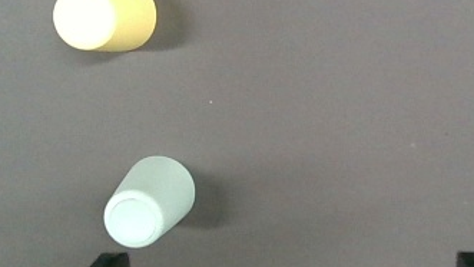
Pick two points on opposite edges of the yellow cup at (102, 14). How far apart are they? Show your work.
Physical size: about 9.9 cm
Endpoints: (53, 14), (155, 14)
Size in the image = 155 - 53 = 102 px
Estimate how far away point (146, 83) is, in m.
0.580
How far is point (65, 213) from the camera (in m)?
0.602
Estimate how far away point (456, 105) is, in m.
0.581
